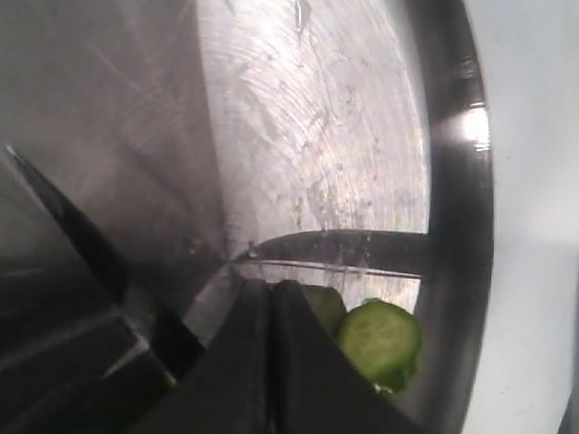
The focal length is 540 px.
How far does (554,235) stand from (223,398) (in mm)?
297

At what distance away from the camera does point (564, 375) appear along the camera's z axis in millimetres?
342

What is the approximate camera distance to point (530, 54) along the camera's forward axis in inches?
11.07

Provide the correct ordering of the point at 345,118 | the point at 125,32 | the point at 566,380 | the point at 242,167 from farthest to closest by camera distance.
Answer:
the point at 566,380 > the point at 345,118 > the point at 242,167 > the point at 125,32

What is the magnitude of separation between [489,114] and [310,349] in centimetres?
19.6

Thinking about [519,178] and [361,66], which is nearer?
[361,66]

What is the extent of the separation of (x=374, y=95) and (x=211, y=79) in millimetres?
67

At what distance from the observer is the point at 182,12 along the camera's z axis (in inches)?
4.73

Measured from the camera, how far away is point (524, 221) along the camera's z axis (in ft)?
0.943

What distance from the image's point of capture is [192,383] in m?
0.079

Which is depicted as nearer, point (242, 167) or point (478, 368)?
point (242, 167)

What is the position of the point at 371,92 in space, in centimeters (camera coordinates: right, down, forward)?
(2.7, -4.1, 17.4)

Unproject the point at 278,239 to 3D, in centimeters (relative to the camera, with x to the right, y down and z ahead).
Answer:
(-0.3, 0.6, 14.8)

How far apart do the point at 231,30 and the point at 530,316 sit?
241mm

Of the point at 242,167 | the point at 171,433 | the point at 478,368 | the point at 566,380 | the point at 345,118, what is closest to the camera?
the point at 171,433

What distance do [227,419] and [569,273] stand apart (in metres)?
0.333

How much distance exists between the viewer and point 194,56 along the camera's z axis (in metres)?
0.124

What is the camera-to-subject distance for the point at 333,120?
16.0 cm

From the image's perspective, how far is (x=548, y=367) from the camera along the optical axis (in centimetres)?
32.2

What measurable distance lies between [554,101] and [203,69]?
0.255 meters

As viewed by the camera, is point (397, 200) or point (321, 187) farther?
point (397, 200)

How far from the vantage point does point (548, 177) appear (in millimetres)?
312

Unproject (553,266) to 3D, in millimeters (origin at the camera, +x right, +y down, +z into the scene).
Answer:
(152, 28, 325)
